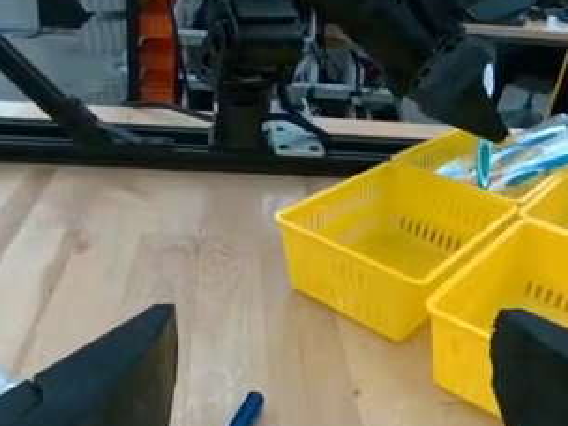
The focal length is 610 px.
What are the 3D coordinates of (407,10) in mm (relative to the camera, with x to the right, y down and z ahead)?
(89, -146, 440)

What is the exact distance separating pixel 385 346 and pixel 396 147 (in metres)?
0.32

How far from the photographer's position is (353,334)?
0.39 meters

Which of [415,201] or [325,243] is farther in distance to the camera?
[415,201]

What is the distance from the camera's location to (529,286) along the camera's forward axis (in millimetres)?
429

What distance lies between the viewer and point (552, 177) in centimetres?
50.3

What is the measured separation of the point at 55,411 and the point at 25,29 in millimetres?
4072

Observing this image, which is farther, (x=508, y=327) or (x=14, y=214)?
(x=14, y=214)

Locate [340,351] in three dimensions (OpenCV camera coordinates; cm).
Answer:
(3.4, 8.5, 37.1)

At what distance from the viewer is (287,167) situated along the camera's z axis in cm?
60.4

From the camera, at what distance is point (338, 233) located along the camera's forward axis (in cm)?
45.7

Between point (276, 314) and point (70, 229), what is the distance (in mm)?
187

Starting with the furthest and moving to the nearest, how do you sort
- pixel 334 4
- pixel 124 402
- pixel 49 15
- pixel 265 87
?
1. pixel 49 15
2. pixel 265 87
3. pixel 334 4
4. pixel 124 402

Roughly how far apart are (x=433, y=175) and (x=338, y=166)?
14.2 centimetres

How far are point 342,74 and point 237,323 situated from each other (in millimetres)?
1954

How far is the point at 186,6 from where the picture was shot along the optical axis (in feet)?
7.88

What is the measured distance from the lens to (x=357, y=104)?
2.19 m

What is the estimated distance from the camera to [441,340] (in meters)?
0.33

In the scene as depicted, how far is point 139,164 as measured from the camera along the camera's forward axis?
23.15 inches

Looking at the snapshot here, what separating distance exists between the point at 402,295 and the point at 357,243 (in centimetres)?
12.7

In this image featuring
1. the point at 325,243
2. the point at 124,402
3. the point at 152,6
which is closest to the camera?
the point at 124,402

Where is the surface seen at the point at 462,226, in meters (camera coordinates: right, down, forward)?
(0.138, 0.010, 0.472)

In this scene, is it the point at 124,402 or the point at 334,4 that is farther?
the point at 334,4
